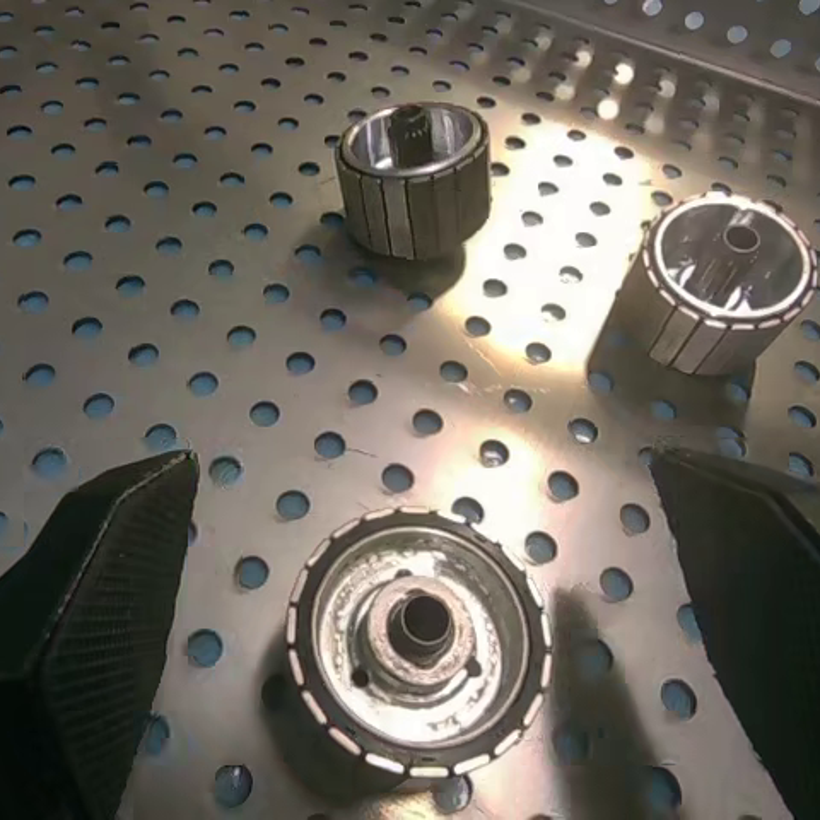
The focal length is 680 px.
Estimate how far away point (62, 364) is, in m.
0.142
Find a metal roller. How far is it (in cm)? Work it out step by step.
Position in the image: (410, 161)
Opposite edges: (411, 105), (416, 259)
Size in pixels = sqrt((416 - 411)^2 + (259 - 105)^2) = 154 px
Real size ≈ 3.5 cm
Distance from the camera = focal length * real size / size in pixels = 680 * 3.5 / 154 = 15.5 cm
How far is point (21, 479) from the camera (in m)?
0.127
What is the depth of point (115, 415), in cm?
13.6
